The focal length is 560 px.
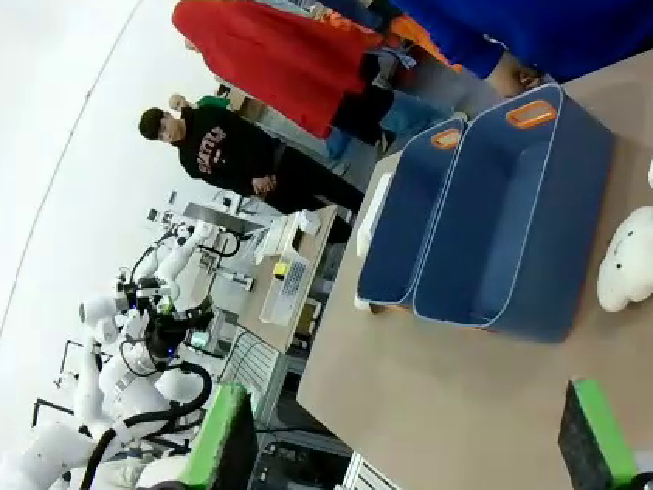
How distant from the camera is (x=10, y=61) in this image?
14.225 ft

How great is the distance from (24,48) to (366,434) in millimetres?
4944

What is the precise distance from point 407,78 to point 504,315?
317.4 centimetres

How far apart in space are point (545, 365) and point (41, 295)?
4946 millimetres

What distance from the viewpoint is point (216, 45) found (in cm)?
256.8

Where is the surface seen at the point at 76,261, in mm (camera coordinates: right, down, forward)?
(-2235, 145, 4690)

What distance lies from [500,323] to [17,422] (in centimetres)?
532.7

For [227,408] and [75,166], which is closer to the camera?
[227,408]

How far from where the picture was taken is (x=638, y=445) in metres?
0.397

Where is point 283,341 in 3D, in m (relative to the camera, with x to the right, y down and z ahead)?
(-0.161, 0.352, 2.026)

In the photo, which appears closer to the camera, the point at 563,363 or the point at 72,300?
the point at 563,363

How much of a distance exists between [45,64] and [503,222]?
16.104 feet

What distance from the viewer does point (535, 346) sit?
0.575 meters

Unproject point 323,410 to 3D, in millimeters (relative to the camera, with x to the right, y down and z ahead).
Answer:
(-10, 322, 1066)

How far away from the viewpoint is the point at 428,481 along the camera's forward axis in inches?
25.93

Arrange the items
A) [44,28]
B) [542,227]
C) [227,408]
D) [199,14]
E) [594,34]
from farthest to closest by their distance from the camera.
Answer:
[44,28]
[199,14]
[594,34]
[542,227]
[227,408]

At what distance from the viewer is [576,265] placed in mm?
528

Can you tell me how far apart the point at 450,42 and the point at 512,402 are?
0.536 meters

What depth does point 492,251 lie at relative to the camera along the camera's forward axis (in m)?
0.708

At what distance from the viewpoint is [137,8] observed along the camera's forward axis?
182.76 inches

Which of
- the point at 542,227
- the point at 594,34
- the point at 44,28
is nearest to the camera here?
the point at 542,227

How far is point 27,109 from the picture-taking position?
174.62 inches

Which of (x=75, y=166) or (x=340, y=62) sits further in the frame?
(x=75, y=166)
